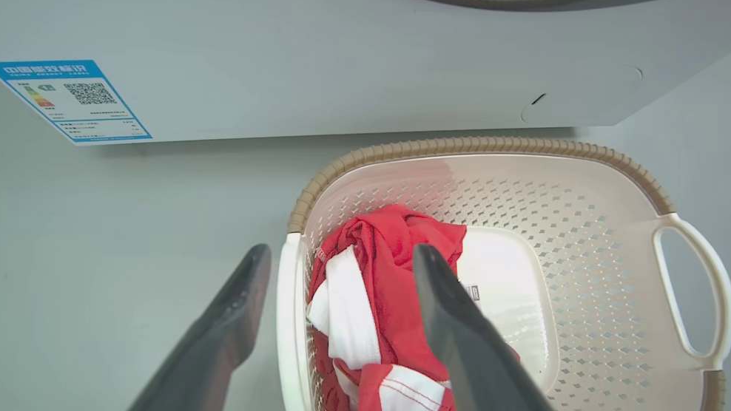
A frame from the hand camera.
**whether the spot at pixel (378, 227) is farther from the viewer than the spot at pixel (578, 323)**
no

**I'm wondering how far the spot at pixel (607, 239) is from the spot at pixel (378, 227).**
19.2 centimeters

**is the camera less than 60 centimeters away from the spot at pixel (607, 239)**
yes

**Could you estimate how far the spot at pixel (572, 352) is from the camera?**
30.2 centimeters

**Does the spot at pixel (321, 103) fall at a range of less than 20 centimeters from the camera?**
no

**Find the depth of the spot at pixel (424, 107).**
31.9 centimeters

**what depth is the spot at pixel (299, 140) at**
32.3 centimeters

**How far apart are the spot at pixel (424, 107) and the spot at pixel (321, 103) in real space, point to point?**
8.9 centimeters

